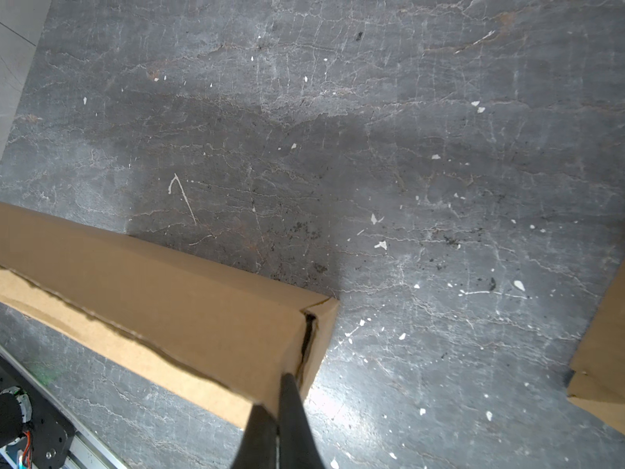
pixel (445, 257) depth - 25.5 cm
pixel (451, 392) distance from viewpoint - 24.7 cm
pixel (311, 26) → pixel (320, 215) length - 19.5 cm
